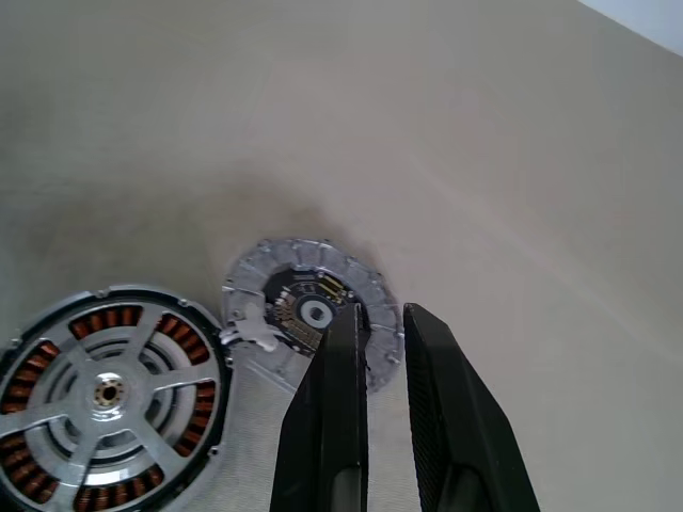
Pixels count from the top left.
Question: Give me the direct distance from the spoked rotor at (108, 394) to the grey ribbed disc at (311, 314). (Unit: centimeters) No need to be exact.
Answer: 9 centimeters.

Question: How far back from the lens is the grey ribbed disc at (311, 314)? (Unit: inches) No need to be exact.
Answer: 8 inches.

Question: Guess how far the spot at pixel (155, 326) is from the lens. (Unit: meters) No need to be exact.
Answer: 0.17 meters.

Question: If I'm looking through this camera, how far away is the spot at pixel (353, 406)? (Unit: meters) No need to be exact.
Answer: 0.07 meters.

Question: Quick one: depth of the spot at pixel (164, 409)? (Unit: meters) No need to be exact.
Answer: 0.16 meters.

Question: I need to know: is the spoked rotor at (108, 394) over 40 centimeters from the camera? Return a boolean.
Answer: False

